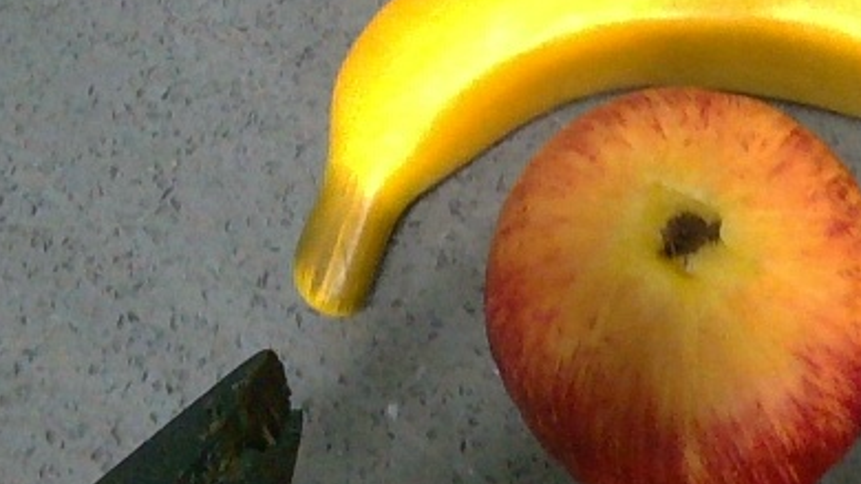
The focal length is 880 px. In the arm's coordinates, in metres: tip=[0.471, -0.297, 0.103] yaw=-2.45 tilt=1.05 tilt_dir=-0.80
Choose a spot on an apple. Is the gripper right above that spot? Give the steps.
Apple: at (694, 301)
Going straight down, the gripper lands at: (642, 410)
Offset right in the picture: about 0.007 m
Offset up in the picture: about 0.015 m
Picture right, in the arm's axes = (cos(yaw), sin(yaw)) = (cos(-2.45), sin(-2.45)) = (-0.770, -0.638)
Picture up, in the arm's axes = (-sin(yaw), cos(yaw)) = (0.638, -0.770)
Move = offset right * picture right + offset up * picture up = 0.007 * (-0.770, -0.638) + 0.015 * (0.638, -0.770) = (0.004, -0.016) m
Target = tip + move = (0.471, -0.297) + (0.004, -0.016) = (0.475, -0.313) m
Length of the move = sqrt(0.004^2 + (-0.016)^2) = 0.016 m
Lined up (within 0.02 m)? 0.016 < 0.02, so yes
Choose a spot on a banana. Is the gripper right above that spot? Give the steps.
Banana: at (738, 23)
Going straight down, the gripper lands at: (642, 410)
Offset right in the picture: about 0.021 m
Offset up in the picture: about 0.083 m
Picture right, in the arm's axes = (cos(yaw), sin(yaw)) = (cos(-2.45), sin(-2.45)) = (-0.770, -0.638)
Picture up, in the arm's axes = (-sin(yaw), cos(yaw)) = (0.638, -0.770)
Move = offset right * picture right + offset up * picture up = 0.021 * (-0.770, -0.638) + 0.083 * (0.638, -0.770) = (0.037, -0.077) m
Target = tip + move = (0.471, -0.297) + (0.037, -0.077) = (0.508, -0.374) m
Length of the move = sqrt(0.037^2 + (-0.077)^2) = 0.085 m
Lined up (within 0.02 m)? 0.085 >= 0.02, so no
